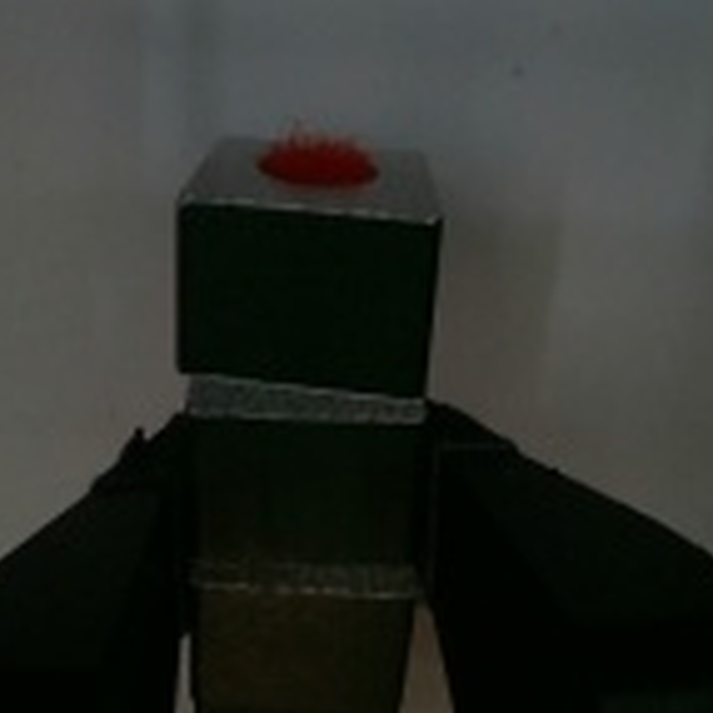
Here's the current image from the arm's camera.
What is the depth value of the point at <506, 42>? 16.1 cm.
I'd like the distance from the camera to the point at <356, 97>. 16.4 cm.
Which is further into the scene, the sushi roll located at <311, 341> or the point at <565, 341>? The point at <565, 341>.
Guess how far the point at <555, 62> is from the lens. 16.2 cm.
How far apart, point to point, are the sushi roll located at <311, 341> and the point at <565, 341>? 7.7 cm.
